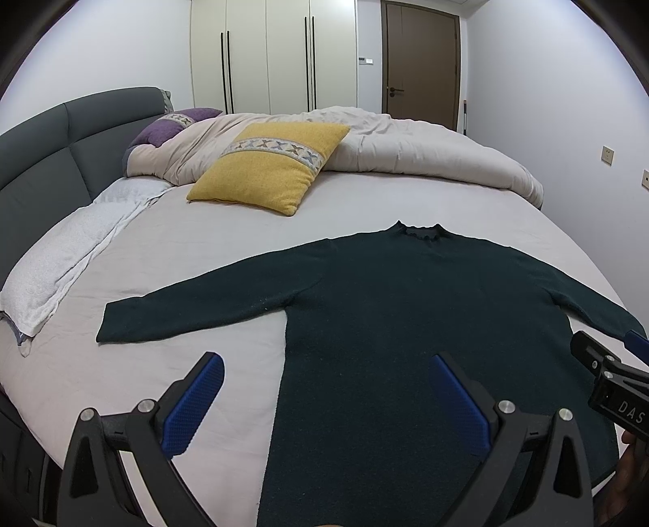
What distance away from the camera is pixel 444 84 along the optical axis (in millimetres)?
1852

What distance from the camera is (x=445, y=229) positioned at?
0.498 metres

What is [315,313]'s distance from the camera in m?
0.321

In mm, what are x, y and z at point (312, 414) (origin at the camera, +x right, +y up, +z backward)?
(-12, -130, -213)

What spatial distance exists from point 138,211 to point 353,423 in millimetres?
951

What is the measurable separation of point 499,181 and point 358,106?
6.381 feet

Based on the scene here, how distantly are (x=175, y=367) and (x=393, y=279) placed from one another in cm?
33.1

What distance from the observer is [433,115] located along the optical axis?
210.6cm

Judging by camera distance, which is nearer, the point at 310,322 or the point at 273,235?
the point at 310,322

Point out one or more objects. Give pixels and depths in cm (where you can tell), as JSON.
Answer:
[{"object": "bunched duvet", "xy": [406, 154], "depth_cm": 72.9}, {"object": "grey headboard", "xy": [53, 162]}, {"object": "dark green long-sleeved sweater", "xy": [410, 308], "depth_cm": 31.9}, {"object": "bed sheet", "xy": [203, 251], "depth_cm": 46.5}, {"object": "purple pillow", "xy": [175, 126], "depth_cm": 83.1}, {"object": "white towel", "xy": [69, 251]}]

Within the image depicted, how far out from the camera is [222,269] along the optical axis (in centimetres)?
41.3

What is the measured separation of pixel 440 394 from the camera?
95 millimetres

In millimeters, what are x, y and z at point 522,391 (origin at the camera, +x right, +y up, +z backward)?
(237, -135, -205)

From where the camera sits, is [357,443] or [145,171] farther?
[145,171]

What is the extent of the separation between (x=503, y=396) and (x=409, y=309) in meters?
0.173

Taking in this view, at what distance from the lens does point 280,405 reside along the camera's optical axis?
226 millimetres

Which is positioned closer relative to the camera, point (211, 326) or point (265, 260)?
point (211, 326)

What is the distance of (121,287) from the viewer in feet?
1.277
